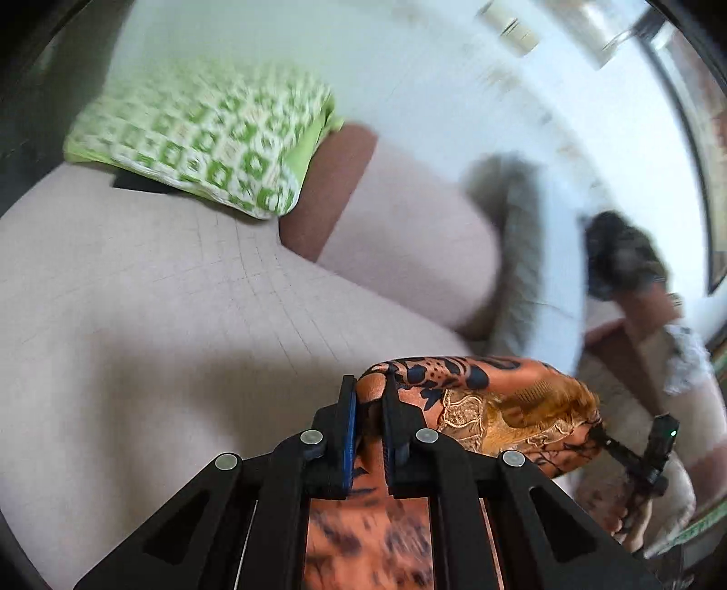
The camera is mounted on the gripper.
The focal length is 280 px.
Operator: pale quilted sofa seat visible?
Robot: yes
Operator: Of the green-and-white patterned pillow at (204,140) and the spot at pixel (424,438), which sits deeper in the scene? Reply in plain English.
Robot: The green-and-white patterned pillow at (204,140) is the farther one.
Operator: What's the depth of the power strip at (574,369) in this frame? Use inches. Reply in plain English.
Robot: This image doesn't seem to have a power strip in it.
